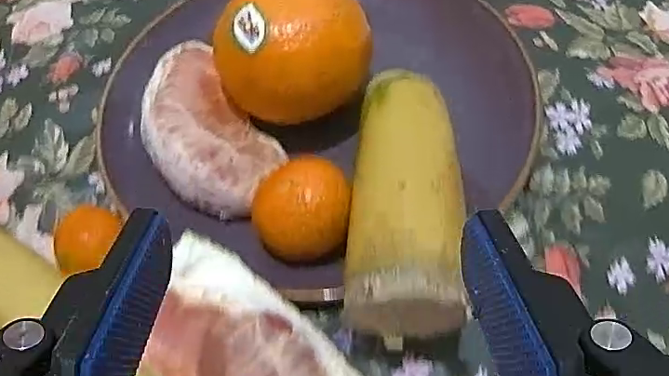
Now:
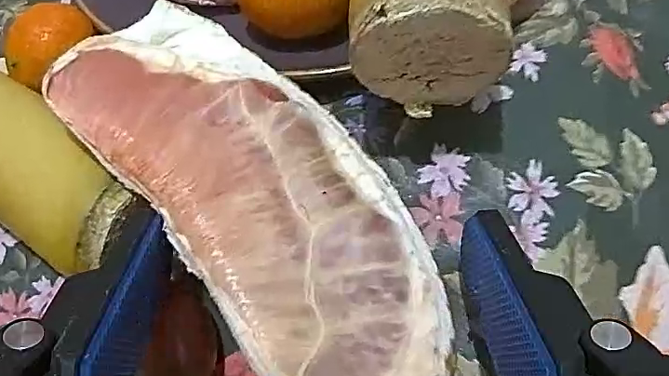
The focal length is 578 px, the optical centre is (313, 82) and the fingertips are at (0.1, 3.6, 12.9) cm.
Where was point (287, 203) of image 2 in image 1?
out of view
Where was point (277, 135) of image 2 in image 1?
[285, 361]
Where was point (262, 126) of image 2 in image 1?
[274, 352]
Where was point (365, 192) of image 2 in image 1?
out of view
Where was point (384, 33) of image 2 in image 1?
[370, 306]
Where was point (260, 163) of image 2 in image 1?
out of view
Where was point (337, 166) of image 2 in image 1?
out of view
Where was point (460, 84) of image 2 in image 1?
[426, 326]
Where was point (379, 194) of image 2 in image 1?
out of view
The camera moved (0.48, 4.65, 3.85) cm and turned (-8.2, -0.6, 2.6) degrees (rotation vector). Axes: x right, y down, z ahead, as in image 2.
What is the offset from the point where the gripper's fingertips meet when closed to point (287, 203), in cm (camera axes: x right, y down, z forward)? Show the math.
Same point in image 1: out of view, so can't triangulate
Estimated depth ~ 11.3 cm
Right of the camera = (x - centre x) * depth / focal length = (287 - 313) * 11.3 / 578 = -0.5 cm
Down from the camera = (y - centre y) * depth / focal length = (203 - 82) * 11.3 / 578 = 2.4 cm
From the fingertips = (right, down, depth) - fingertips = (-0.5, 2.4, 11.3) - (0.1, 3.6, 12.9) = (-0.6, -1.2, -1.6) cm
Between the fingers? maybe
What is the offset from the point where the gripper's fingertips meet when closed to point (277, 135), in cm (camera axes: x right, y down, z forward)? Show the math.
Same point in image 1: (285, 361)
Lens distortion: too large to triangulate
Estimated depth ~ 12.5 cm
Right of the camera = (x - centre x) * depth / focal length = (277 - 313) * 12.5 / 578 = -0.8 cm
Down from the camera = (y - centre y) * depth / focal length = (135 - 82) * 12.5 / 578 = 1.1 cm
From the fingertips = (right, down, depth) - fingertips = (-0.8, 1.1, 12.5) - (0.1, 3.6, 12.9) = (-0.9, -2.5, -0.4) cm
Between the fingers? no
